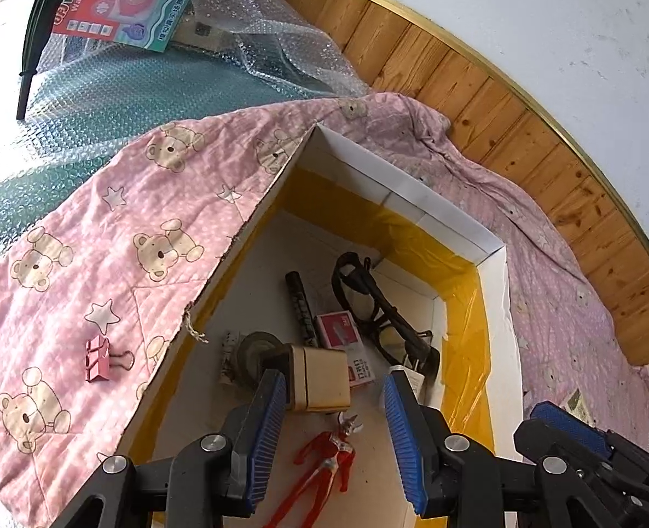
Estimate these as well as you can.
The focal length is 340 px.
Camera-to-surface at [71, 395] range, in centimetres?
18.2 cm.
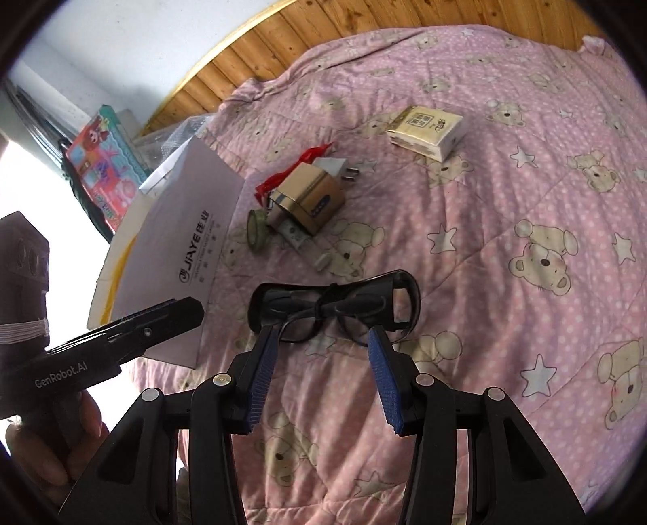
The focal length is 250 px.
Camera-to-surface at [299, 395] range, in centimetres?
18.1 cm.
